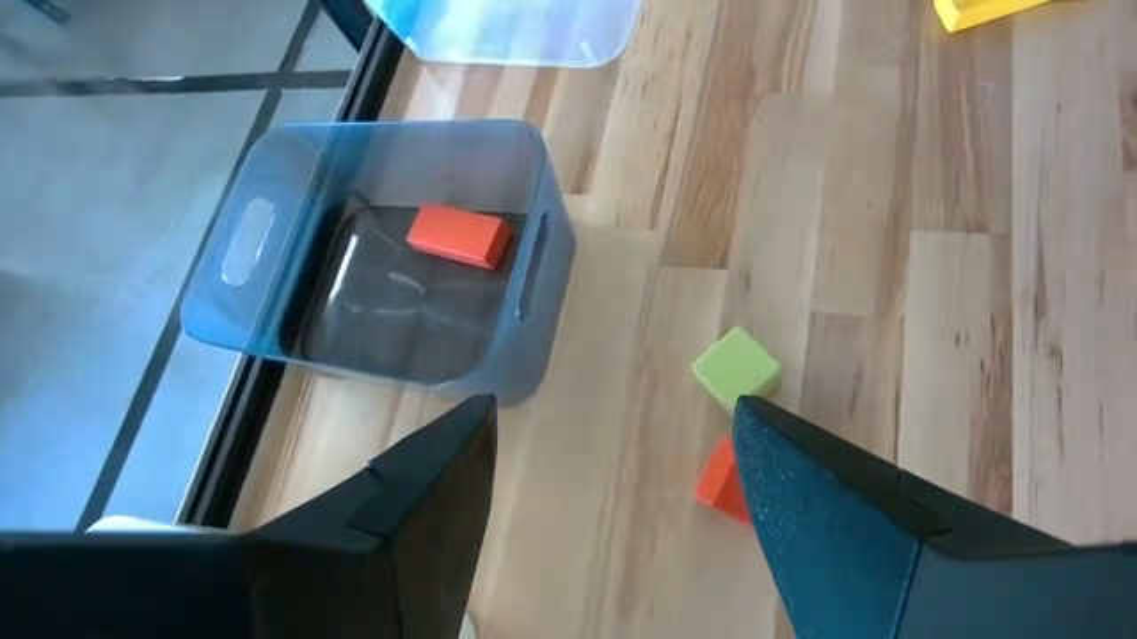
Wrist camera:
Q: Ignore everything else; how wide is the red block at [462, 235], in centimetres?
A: 3.3 cm
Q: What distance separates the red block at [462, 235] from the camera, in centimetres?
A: 36.0 cm
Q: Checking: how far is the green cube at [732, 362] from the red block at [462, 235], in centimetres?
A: 18.5 cm
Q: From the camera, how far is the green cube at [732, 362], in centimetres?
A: 26.9 cm
